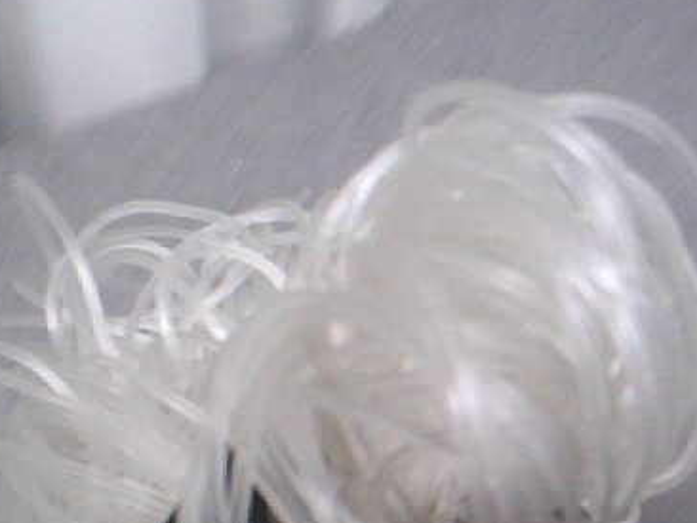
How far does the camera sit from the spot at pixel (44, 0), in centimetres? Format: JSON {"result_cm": 43.5}
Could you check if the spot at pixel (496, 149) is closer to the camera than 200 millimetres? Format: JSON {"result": true}
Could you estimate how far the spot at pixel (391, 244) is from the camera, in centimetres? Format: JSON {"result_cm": 11.7}
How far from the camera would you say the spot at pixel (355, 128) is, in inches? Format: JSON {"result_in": 19.5}
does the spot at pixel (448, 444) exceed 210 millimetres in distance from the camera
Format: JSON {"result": false}
